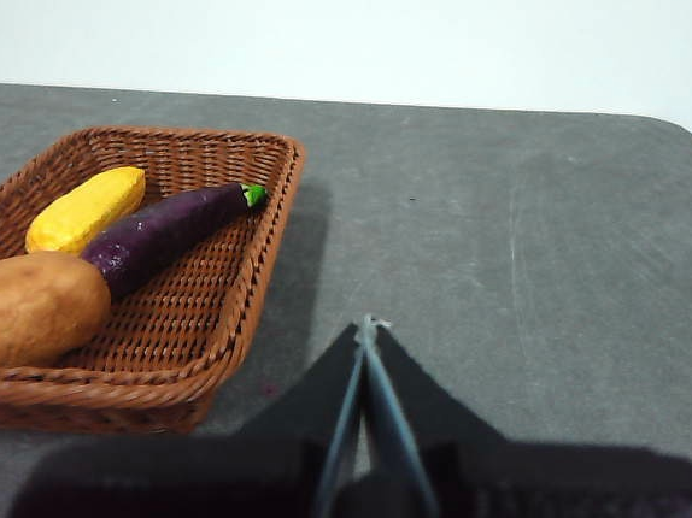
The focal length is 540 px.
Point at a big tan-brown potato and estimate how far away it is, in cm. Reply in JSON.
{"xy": [35, 307], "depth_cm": 25.8}
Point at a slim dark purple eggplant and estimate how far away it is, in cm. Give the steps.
Position in the image: (163, 235)
Edges: (158, 202), (190, 250)
Span in the image = sqrt((190 - 158)**2 + (250 - 202)**2) = 58 px
True span ~ 3.9 cm
Distance = focal length * true span / span in the image = 540 * 3.9 / 58 = 36.3 cm
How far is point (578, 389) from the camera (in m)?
0.316
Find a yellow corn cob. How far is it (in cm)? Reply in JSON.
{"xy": [86, 209], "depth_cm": 35.7}
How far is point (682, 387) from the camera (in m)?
0.322
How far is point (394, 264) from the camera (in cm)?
41.4
